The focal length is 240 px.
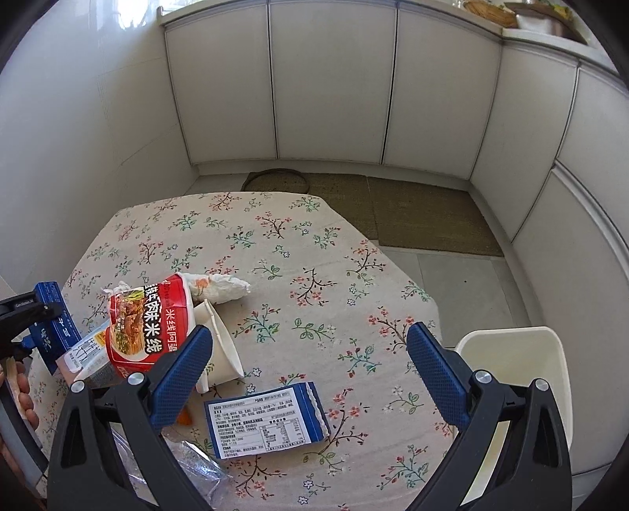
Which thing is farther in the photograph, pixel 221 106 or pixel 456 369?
pixel 221 106

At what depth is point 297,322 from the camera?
0.255m

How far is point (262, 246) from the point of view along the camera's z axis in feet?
1.053

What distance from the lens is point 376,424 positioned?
0.589 ft

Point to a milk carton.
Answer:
[85, 354]

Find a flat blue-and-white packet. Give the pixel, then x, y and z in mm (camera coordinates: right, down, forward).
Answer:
(267, 421), at (-35, 135, 170)

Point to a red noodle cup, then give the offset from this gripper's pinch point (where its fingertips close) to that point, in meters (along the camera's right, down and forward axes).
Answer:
(148, 328), offset (-0.133, 0.019, 0.031)

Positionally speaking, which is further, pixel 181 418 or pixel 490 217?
pixel 490 217

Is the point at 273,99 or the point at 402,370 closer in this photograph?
the point at 402,370

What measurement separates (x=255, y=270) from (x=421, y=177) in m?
0.866

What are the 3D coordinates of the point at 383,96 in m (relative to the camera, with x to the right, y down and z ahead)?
(0.247, -0.546, 0.650)

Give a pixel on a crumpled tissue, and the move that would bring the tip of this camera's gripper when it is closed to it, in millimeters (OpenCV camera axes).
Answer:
(220, 287), offset (-97, -7, 119)

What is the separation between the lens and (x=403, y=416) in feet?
0.598

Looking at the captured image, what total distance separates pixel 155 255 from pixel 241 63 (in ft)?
2.328

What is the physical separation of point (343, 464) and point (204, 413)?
13.9 centimetres

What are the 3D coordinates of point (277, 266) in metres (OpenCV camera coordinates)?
(-0.040, 0.008, 0.302)

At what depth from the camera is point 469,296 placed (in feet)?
1.848

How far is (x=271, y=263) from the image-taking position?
0.306 m

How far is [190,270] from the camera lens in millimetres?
293

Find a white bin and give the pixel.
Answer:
[523,377]

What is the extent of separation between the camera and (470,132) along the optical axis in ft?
2.199

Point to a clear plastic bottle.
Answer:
[189,472]

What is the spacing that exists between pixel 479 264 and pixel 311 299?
2.145 ft
